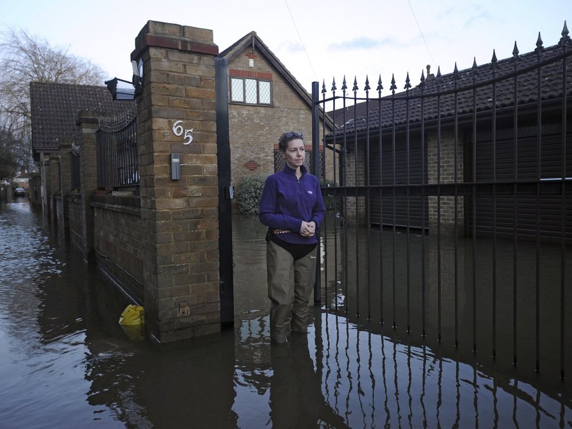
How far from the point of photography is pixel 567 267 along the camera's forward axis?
689 centimetres

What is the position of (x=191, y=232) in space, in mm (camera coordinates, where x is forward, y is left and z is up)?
(4219, 840, -156)

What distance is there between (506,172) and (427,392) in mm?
7959

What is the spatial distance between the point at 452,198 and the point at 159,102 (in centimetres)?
872

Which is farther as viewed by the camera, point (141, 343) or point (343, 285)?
point (343, 285)

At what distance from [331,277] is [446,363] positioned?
332 cm

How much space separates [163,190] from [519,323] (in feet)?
11.3

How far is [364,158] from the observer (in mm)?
13555

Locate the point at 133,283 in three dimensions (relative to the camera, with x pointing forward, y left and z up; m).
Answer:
(5.56, 1.78, -0.81)

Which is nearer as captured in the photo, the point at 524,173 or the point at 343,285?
the point at 343,285

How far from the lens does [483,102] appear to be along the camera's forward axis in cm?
975

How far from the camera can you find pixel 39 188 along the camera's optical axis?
134 feet

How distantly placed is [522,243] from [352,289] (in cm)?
539

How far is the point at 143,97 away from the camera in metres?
4.23

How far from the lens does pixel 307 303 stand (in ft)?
13.9

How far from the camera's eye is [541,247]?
901cm

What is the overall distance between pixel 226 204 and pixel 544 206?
7.61m

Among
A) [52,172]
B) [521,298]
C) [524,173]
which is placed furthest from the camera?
[52,172]

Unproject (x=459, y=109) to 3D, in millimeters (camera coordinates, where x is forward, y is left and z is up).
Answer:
(10183, -3754, 2265)

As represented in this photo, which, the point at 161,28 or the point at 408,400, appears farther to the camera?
the point at 161,28

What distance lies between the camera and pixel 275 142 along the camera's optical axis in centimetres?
2134

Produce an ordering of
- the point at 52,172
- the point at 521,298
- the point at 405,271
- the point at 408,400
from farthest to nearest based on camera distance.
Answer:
1. the point at 52,172
2. the point at 405,271
3. the point at 521,298
4. the point at 408,400

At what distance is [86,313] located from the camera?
205 inches
